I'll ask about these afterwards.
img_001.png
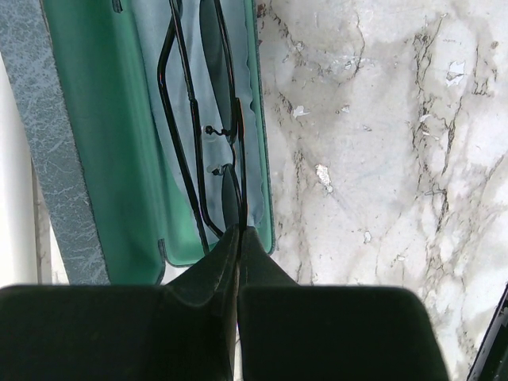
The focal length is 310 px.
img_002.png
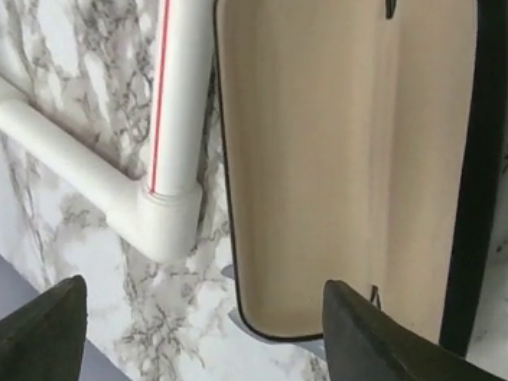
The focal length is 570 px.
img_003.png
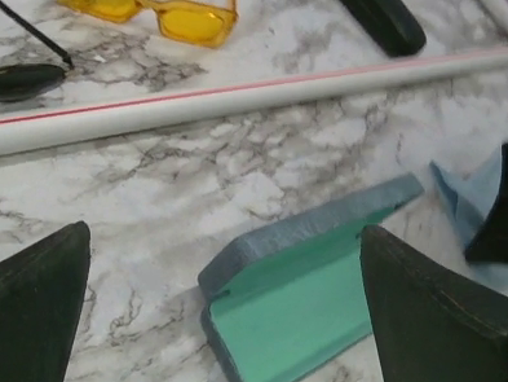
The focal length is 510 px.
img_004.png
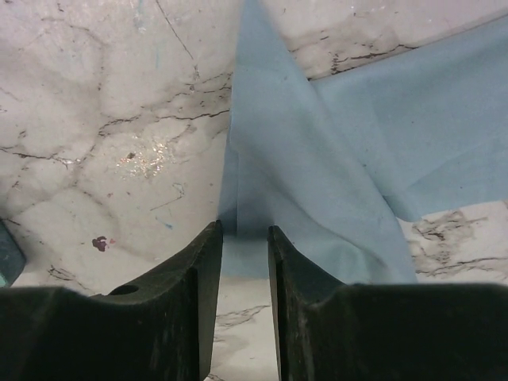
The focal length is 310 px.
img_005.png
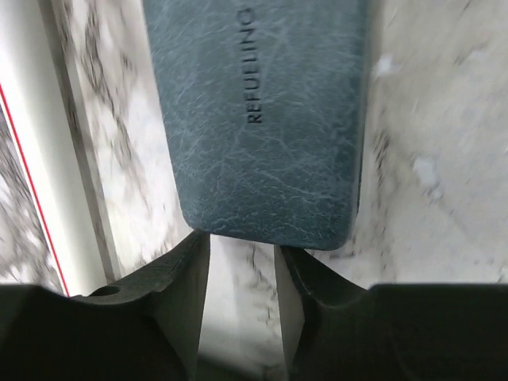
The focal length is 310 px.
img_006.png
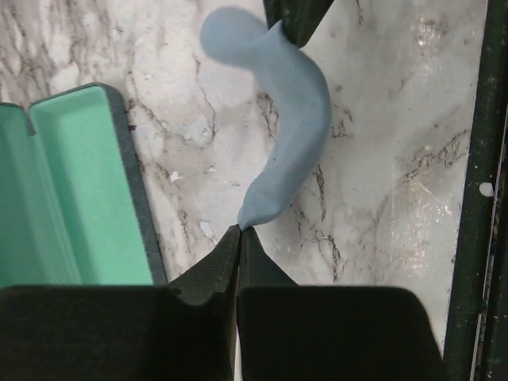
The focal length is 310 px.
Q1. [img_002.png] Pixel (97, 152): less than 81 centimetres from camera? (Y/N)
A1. Y

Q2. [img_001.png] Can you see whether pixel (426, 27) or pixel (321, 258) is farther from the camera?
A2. pixel (321, 258)

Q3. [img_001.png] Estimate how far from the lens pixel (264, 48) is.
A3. 17.2 centimetres

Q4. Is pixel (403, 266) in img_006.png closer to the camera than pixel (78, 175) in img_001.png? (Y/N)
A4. N

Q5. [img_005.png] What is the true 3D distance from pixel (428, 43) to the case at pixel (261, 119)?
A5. 6.2 centimetres

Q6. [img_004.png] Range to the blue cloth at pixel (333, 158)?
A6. 12.9 centimetres

